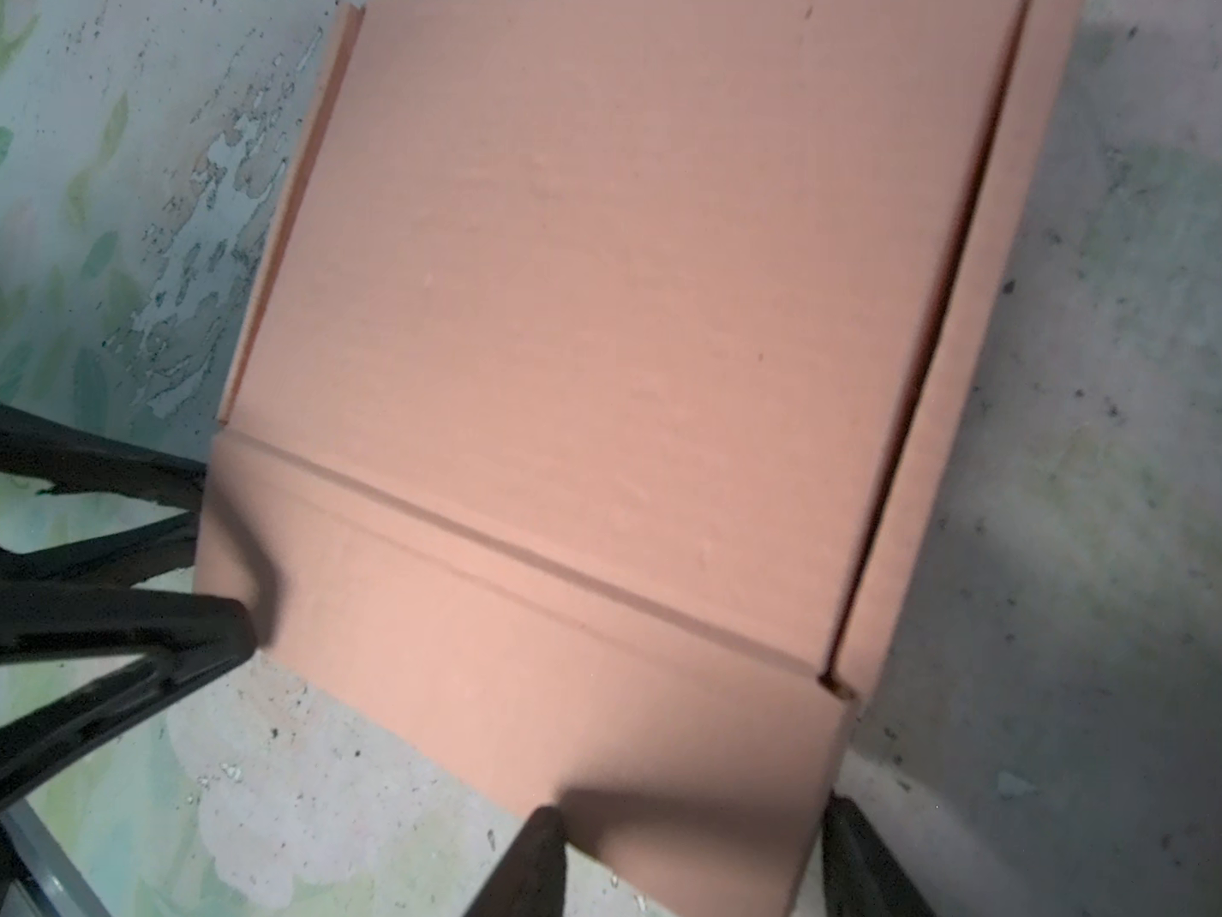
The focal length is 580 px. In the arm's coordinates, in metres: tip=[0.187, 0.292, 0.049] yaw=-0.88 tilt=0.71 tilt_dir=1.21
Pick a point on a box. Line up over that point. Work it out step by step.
Box: pixel (628, 279)
Going straight down, the gripper lands at: (678, 831)
Offset right in the picture: about -0.005 m
Offset up in the picture: about 0.086 m
Picture right, in the arm's axes = (cos(yaw), sin(yaw)) = (cos(-0.88), sin(-0.88)) = (0.637, -0.771)
Picture up, in the arm's axes = (-sin(yaw), cos(yaw)) = (0.771, 0.637)
Move = offset right * picture right + offset up * picture up = -0.005 * (0.637, -0.771) + 0.086 * (0.771, 0.637) = (0.063, 0.059) m
Target = tip + move = (0.187, 0.292) + (0.063, 0.059) = (0.250, 0.351) m
Distance to move = sqrt(0.063^2 + 0.059^2) = 0.086 m
Lined up before the move (within 0.02 m)? 0.086 >= 0.02, so no
